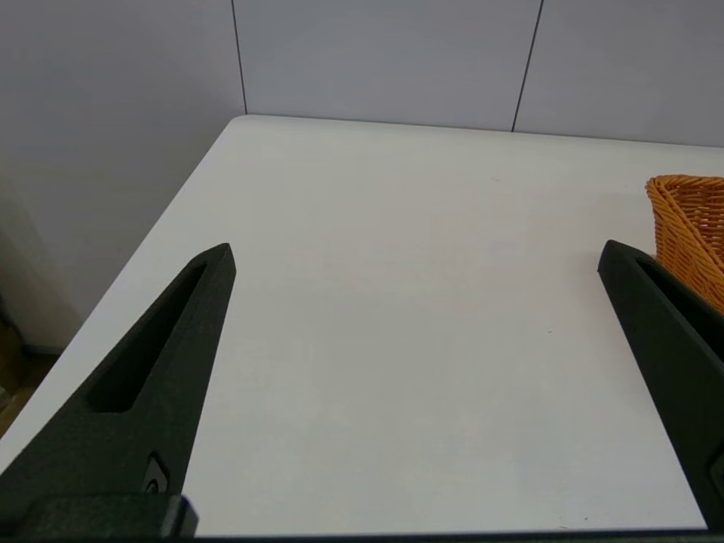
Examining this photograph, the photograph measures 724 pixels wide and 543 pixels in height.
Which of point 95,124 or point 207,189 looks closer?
point 207,189

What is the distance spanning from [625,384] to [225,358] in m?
0.263

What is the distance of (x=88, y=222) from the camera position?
746 mm

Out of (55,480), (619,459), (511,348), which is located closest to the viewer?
(55,480)

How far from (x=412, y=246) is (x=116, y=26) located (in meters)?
0.432

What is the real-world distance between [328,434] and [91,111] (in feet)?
1.839

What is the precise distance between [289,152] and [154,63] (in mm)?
207

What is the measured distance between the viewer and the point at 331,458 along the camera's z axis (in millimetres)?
267

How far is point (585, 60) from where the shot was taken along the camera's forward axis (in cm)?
55.3

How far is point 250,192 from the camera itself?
475mm

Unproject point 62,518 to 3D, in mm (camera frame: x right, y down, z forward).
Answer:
(-34, 28, 56)

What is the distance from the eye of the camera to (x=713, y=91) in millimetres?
565

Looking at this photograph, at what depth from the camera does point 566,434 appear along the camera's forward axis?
28.0 centimetres

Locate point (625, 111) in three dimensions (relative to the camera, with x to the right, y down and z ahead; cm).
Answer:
(32.9, -19.9, 58.8)

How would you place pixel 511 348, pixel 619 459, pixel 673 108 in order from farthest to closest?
pixel 673 108 > pixel 511 348 > pixel 619 459

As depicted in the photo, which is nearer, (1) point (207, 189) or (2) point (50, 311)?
(1) point (207, 189)

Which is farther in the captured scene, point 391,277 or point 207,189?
point 207,189

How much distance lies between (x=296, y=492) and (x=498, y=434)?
119mm

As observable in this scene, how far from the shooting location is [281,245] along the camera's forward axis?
41.3cm

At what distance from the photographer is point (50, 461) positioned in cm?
6.4

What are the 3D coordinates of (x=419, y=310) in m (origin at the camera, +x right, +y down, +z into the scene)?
(0.043, 0.029, 0.358)

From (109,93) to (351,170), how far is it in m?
0.333

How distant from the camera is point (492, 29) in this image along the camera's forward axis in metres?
0.537
